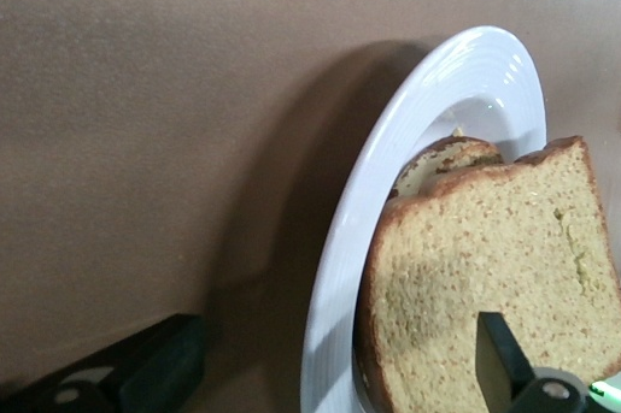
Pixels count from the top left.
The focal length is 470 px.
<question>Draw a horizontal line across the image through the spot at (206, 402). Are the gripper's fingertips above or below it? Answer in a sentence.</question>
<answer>The gripper's fingertips appear above the spot at (206, 402) in the image.</answer>
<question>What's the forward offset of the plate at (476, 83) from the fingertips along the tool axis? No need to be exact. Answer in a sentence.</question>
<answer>Depth-wise, along the approach, the plate at (476, 83) lies in front of the fingers by 4 cm.</answer>
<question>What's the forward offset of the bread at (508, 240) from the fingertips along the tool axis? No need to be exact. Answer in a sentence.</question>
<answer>Depth-wise, along the approach, the bread at (508, 240) lies in front of the fingers by 4 cm.</answer>
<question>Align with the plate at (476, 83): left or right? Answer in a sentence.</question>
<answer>The lateral correction needed for the plate at (476, 83) is to the right.</answer>
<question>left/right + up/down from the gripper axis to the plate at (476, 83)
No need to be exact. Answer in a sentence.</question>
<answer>To line the gripper up with the plate at (476, 83) in its own frame, it should move 6 cm to the right and 9 cm up.</answer>
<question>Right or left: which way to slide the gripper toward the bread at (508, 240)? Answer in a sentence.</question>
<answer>To grasp the bread at (508, 240), the jaws have to slide right.</answer>
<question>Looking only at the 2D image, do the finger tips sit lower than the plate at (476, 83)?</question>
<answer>Yes.</answer>
